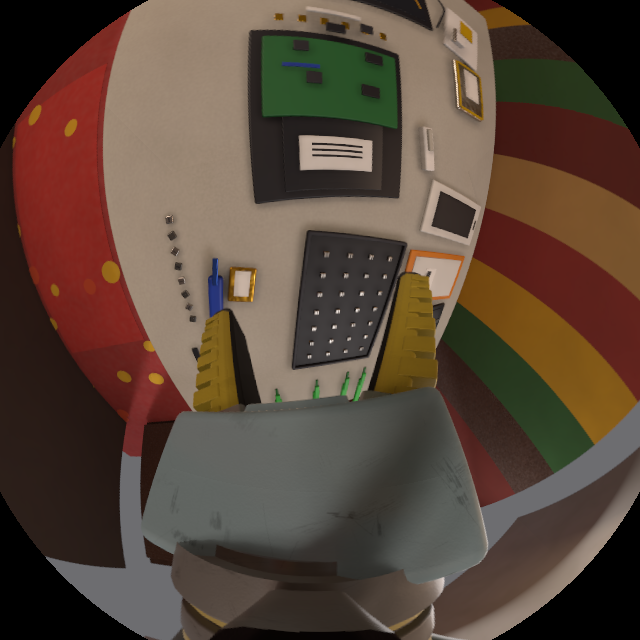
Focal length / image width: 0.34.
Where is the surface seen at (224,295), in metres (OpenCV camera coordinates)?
(-0.180, -0.046, 0.383)

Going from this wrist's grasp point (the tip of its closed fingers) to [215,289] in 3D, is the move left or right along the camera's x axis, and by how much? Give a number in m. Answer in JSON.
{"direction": "left", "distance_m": 0.182}

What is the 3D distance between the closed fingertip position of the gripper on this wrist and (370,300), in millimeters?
391

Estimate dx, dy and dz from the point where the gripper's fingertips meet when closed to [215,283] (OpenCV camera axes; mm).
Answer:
(-177, -55, 204)

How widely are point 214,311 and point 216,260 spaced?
10.3cm

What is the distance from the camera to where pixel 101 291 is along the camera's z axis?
31.43 inches

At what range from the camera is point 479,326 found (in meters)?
0.96

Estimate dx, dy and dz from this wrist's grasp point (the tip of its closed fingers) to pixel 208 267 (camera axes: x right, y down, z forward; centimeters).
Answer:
(-19.2, -8.4, 20.1)

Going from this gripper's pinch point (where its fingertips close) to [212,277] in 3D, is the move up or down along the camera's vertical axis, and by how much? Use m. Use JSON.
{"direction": "up", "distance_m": 0.065}

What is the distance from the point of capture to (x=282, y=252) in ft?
1.24

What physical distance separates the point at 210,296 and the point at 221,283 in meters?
0.03

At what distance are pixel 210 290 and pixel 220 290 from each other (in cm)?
1.9

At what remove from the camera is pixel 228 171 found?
10.33 inches

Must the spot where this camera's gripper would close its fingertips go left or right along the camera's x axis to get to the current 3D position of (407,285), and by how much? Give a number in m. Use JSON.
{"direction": "right", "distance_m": 0.050}

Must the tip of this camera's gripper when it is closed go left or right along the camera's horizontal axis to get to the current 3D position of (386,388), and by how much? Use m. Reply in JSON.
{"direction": "right", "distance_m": 0.024}

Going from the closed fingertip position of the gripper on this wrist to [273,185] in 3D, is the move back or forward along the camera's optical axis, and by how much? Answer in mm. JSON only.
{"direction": "forward", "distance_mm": 154}

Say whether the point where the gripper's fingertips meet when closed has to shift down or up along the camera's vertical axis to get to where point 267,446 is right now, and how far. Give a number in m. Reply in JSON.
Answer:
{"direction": "down", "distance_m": 0.037}

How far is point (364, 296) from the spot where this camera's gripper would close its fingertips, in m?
0.37

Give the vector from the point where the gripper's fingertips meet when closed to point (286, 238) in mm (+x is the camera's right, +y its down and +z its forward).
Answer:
(-56, -136, 223)

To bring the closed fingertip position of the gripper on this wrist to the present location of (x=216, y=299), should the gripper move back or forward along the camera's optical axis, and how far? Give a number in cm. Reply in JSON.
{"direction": "forward", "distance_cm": 22.6}
